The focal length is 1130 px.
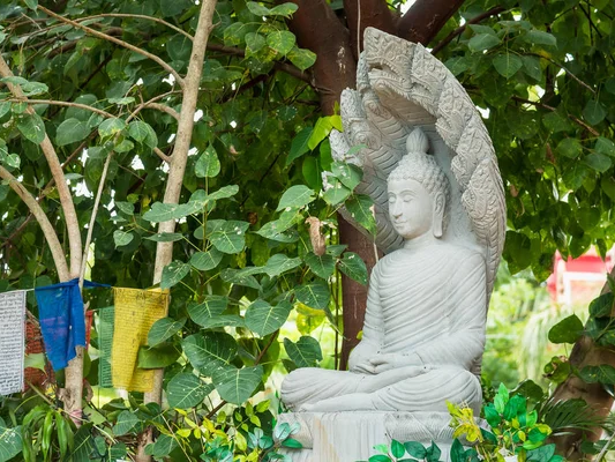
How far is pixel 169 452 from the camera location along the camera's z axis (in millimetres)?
3991

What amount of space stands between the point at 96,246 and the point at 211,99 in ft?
3.00

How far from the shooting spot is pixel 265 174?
19.9ft

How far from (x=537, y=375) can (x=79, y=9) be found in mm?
9914

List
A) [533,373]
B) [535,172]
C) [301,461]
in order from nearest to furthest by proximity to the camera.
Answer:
[301,461] < [535,172] < [533,373]

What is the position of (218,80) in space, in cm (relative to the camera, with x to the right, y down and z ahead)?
(-39, -67, 502)

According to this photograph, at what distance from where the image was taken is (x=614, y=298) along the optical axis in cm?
508

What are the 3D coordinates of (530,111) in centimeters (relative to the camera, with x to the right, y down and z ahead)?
(109, -58, 552)

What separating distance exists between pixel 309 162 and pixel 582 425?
5.46ft

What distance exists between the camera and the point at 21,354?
4294 millimetres

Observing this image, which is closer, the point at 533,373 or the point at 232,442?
the point at 232,442

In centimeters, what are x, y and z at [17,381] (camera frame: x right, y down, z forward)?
(-110, 57, 428)

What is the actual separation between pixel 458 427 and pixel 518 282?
49.2ft

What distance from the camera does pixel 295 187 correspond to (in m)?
4.06

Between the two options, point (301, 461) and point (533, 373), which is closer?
point (301, 461)

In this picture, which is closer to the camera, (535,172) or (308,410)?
(308,410)

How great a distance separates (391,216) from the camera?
4.03m

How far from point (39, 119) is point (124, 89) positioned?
81cm

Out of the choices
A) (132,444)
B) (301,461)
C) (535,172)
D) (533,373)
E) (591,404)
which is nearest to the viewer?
(301,461)

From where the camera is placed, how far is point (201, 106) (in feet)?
17.7

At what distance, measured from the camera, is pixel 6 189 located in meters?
4.81

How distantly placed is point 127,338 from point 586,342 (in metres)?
2.26

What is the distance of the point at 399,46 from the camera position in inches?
155
